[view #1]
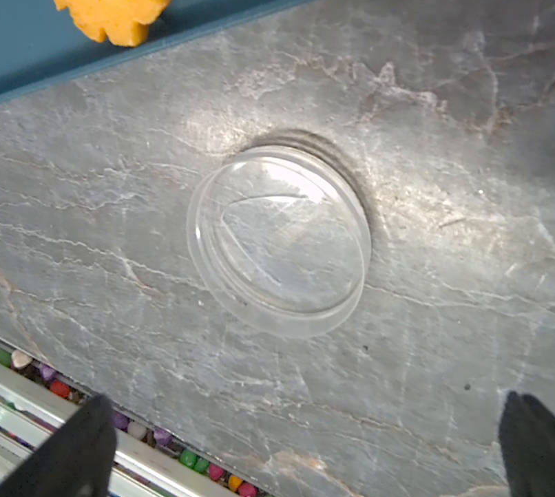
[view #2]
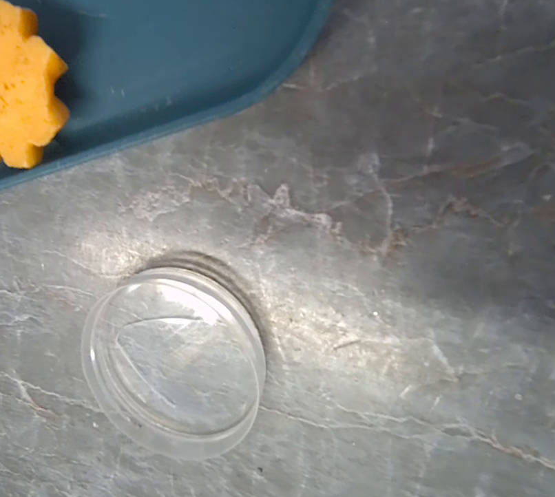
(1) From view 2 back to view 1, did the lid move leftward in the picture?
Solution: no
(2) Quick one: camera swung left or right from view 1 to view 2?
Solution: right
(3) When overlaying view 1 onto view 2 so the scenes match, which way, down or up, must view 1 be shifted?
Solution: down
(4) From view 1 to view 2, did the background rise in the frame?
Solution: no
